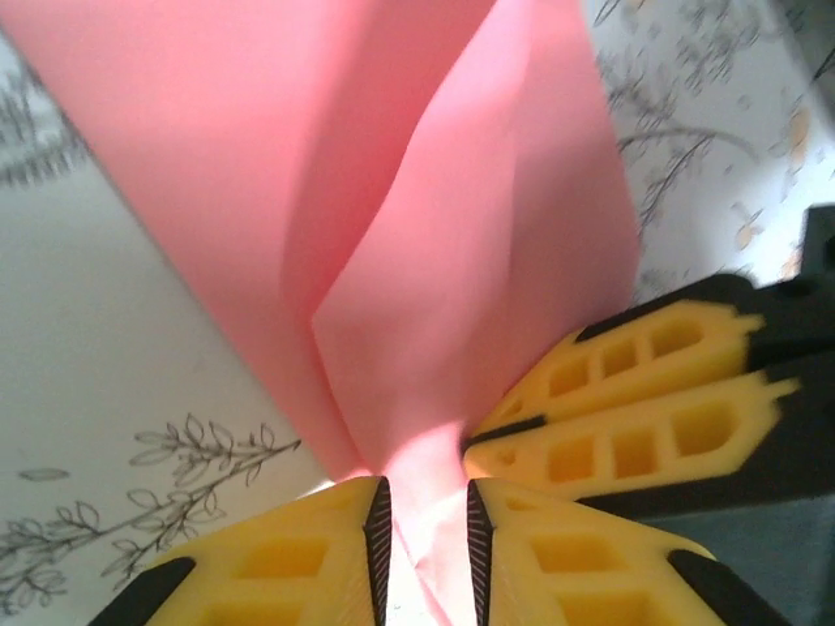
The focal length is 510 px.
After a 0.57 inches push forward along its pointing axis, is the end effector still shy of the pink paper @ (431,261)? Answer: yes
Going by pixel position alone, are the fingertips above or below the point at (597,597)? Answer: above
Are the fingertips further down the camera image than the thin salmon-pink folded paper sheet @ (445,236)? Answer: yes
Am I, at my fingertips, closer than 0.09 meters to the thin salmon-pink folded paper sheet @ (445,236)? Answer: yes
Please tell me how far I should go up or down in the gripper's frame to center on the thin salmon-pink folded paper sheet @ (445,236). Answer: up: 1.6 inches
